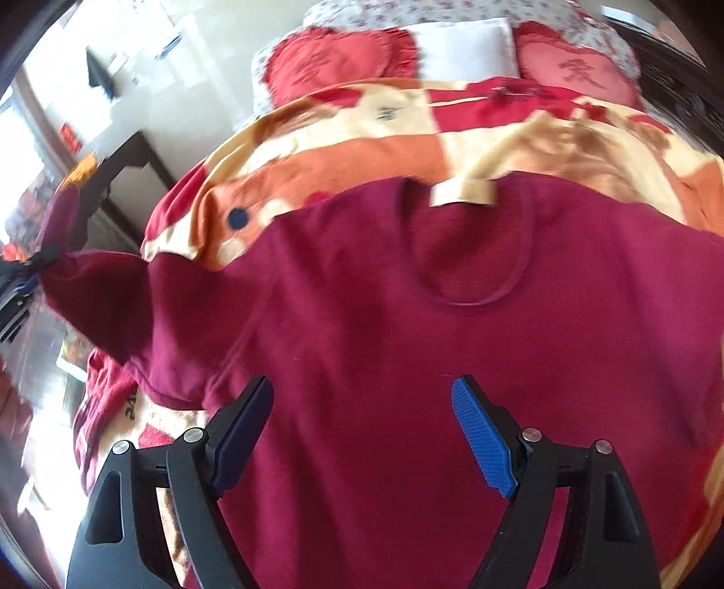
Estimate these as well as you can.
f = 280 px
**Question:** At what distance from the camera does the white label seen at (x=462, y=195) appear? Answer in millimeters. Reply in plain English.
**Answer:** It's about 174 mm away.

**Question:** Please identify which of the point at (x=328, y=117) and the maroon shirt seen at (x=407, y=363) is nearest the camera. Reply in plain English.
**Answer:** The maroon shirt seen at (x=407, y=363) is nearer the lens.

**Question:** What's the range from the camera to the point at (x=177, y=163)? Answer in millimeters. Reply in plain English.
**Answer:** Roughly 1243 mm.

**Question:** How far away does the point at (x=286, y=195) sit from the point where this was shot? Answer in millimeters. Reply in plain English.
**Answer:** 251 mm or so.

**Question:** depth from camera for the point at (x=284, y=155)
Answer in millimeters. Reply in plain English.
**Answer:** 281 mm.

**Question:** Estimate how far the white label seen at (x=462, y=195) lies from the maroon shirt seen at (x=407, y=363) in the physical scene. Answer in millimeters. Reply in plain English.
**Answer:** That's roughly 119 mm.

